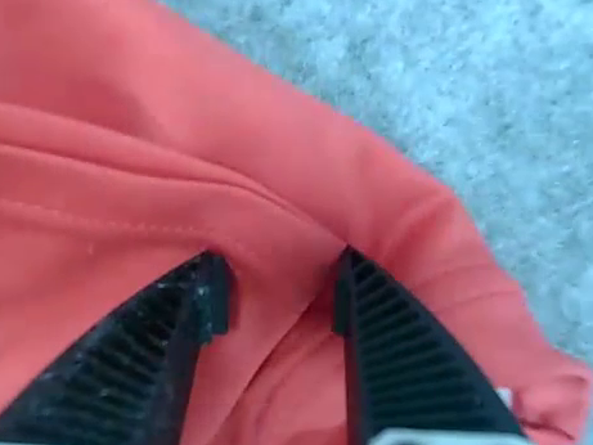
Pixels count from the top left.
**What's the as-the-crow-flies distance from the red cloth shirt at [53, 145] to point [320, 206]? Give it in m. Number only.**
0.061

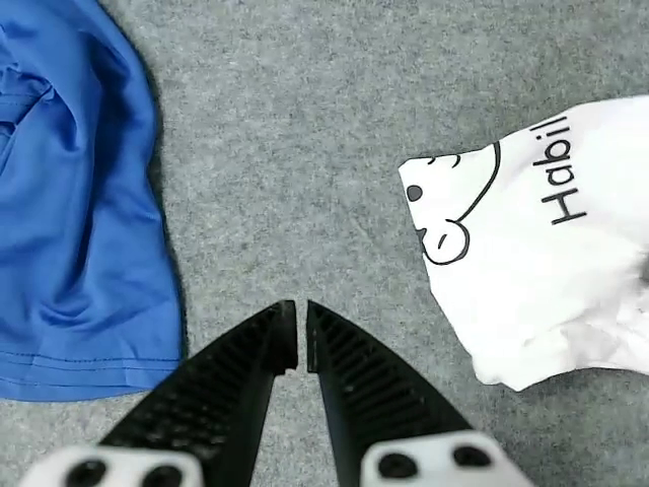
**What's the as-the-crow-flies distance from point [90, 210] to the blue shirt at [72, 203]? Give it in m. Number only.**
0.012

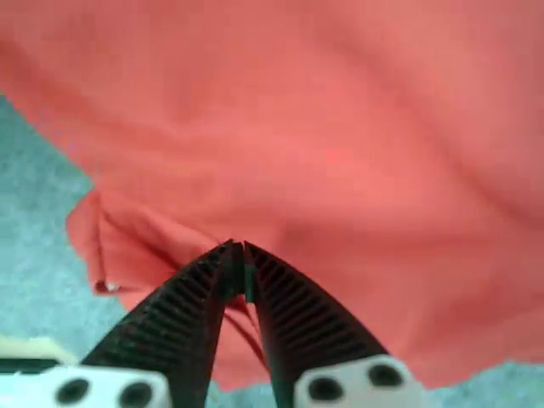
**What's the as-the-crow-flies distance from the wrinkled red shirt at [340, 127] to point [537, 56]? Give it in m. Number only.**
0.060

